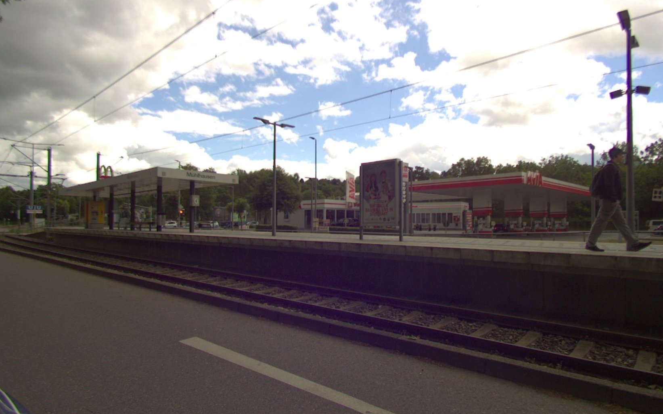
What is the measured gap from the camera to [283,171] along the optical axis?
47.2 m

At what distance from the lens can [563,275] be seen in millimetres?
6796

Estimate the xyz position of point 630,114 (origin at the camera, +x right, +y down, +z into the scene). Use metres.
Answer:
(5.72, -1.72, 7.66)

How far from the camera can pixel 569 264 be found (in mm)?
6132

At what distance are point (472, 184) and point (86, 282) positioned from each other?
36.3m

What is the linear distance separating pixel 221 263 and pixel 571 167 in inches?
3167

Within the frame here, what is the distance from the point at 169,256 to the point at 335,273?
30.9 ft

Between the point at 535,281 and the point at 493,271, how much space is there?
773mm

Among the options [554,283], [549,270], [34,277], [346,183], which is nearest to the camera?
[549,270]

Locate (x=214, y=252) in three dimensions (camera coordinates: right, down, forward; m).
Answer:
(-4.16, 1.58, 14.39)

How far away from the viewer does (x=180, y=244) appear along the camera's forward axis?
1614cm

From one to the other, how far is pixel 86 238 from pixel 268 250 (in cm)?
1898

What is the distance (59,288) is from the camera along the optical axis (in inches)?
351

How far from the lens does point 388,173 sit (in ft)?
37.5

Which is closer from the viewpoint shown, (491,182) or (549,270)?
(549,270)

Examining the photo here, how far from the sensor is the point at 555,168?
7929 centimetres

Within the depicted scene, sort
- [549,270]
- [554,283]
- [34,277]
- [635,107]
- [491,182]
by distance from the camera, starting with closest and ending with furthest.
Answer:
[549,270], [554,283], [635,107], [34,277], [491,182]

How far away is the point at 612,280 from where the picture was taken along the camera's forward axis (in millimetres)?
6325

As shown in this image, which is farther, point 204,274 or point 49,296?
point 204,274

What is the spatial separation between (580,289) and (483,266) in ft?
5.10

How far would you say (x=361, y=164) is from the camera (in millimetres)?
12026

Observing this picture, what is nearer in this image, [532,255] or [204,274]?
[532,255]

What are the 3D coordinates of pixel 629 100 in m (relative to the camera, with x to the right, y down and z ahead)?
(5.72, -1.98, 7.68)
